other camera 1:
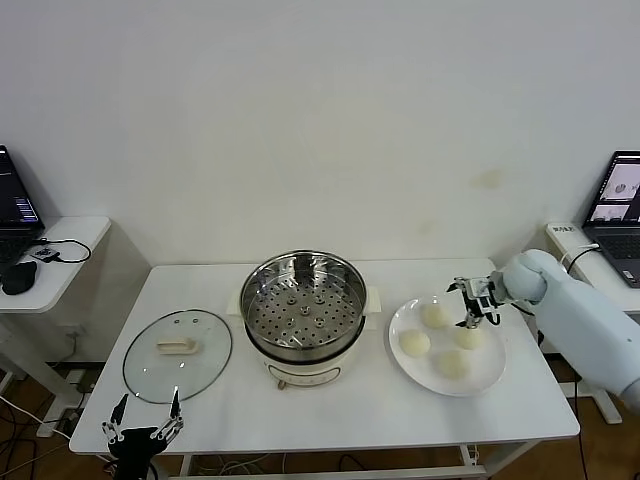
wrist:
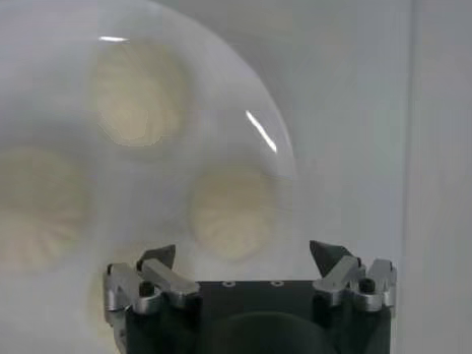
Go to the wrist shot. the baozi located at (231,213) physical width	8.2 centimetres
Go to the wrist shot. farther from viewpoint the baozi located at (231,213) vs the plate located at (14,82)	the baozi
